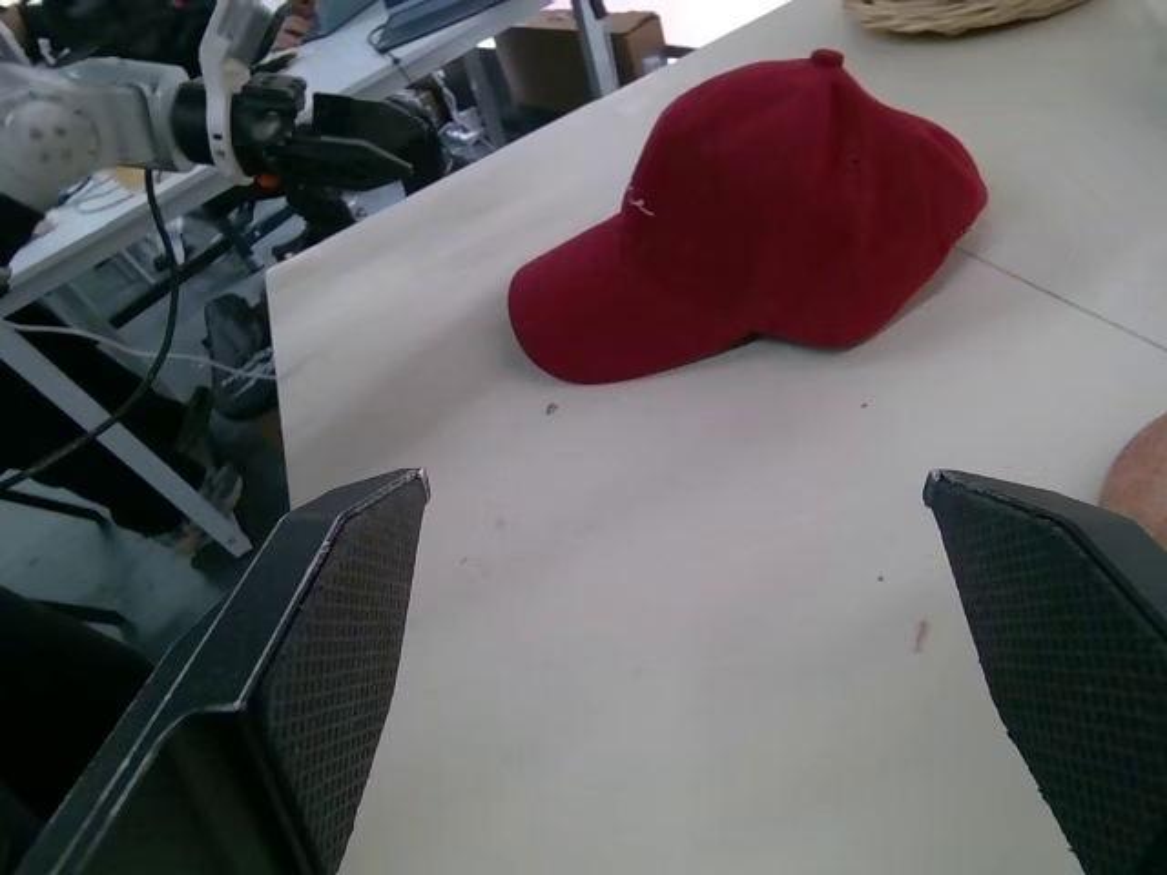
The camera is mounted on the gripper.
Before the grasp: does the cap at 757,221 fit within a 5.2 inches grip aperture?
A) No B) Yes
A
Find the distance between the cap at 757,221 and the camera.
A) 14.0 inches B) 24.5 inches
A
